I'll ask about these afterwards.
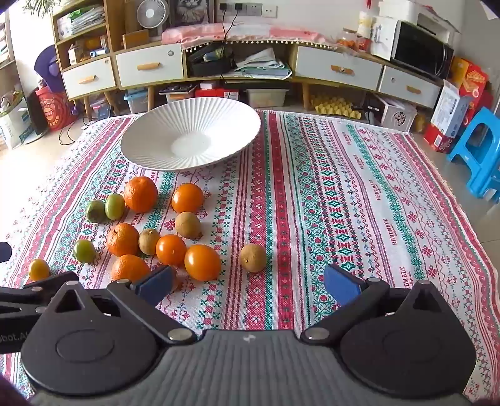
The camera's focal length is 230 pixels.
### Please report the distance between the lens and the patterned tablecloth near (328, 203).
~21.1 centimetres

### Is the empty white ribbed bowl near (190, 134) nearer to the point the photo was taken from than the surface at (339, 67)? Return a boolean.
true

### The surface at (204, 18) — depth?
~68.9 centimetres

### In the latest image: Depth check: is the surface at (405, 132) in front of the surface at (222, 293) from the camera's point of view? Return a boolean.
false

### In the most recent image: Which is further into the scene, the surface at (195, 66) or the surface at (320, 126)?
the surface at (195, 66)

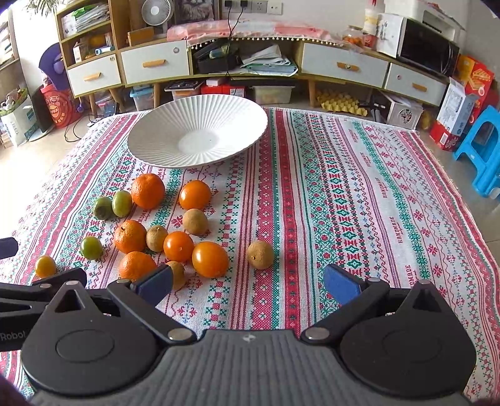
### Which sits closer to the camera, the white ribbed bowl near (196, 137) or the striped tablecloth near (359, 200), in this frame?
the striped tablecloth

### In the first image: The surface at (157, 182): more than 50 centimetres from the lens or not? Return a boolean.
false

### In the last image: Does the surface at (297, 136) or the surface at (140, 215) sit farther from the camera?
the surface at (297, 136)

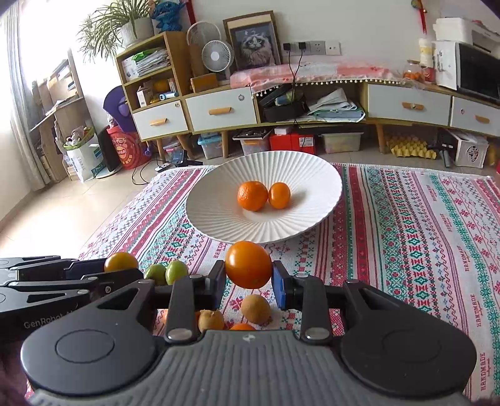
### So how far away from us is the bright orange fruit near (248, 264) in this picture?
~10.8 centimetres

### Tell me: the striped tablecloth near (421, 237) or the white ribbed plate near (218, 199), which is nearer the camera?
the striped tablecloth

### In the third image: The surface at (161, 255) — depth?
~22.6 centimetres

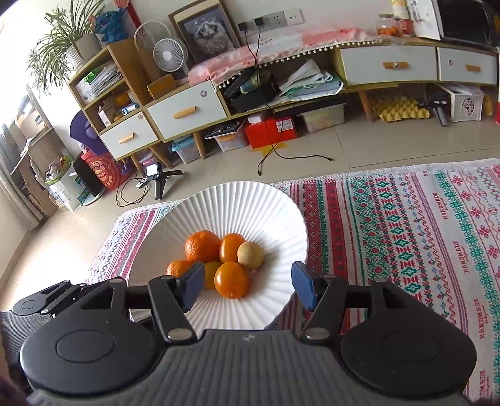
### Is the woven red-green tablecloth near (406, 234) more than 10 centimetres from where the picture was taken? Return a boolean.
true

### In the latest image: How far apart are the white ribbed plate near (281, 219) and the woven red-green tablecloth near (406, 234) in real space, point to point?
~10.4 centimetres

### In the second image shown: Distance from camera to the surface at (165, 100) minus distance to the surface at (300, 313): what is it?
~74.0 centimetres

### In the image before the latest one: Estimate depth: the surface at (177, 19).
~72.8 centimetres

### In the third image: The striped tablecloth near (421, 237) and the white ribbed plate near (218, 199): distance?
~21.3 centimetres

